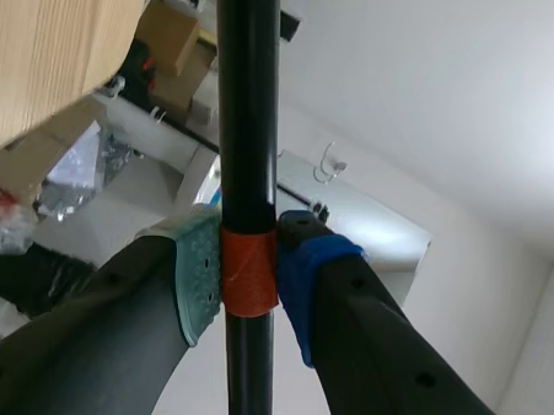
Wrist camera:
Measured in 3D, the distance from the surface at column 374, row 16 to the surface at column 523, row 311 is 1.78 m.
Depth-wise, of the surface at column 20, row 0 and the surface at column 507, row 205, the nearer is the surface at column 20, row 0.
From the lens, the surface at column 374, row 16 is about 1.61 m away.
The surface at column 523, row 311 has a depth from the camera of 2.48 m.
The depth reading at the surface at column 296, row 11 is 1.78 m.
